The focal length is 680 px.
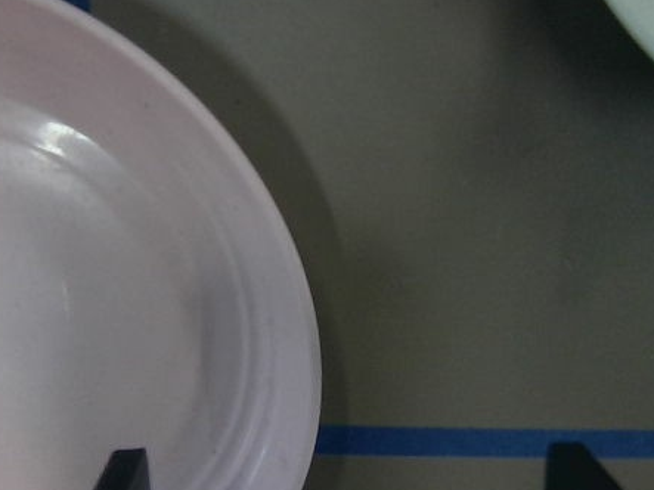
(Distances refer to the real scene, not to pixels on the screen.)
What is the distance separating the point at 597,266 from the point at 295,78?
3.83 inches

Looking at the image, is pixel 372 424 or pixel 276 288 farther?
pixel 372 424

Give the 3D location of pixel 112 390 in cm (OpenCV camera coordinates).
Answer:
(-6.2, 4.2, 19.7)

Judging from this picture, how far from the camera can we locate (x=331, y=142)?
0.585 ft

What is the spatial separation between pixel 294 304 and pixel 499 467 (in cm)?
9.0

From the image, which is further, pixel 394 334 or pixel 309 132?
pixel 394 334

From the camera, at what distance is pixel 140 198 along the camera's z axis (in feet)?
0.59

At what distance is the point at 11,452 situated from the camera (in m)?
0.20

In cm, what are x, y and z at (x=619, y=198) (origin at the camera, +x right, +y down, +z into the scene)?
(7.8, -1.3, 18.7)

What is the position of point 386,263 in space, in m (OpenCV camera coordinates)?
(0.016, 0.005, 0.190)

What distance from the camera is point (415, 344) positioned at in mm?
199

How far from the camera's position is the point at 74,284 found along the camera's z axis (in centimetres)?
18.5

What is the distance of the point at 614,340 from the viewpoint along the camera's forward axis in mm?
200

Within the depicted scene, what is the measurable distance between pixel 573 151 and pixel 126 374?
137mm

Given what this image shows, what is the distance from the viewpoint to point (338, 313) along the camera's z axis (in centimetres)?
19.5

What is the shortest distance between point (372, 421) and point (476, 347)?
0.04 metres

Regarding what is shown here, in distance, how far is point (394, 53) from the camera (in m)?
0.17

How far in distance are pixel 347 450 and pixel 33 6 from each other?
5.87 inches

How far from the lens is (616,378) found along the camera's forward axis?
0.20m

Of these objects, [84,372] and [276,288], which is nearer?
[276,288]

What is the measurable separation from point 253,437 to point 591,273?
10.4cm
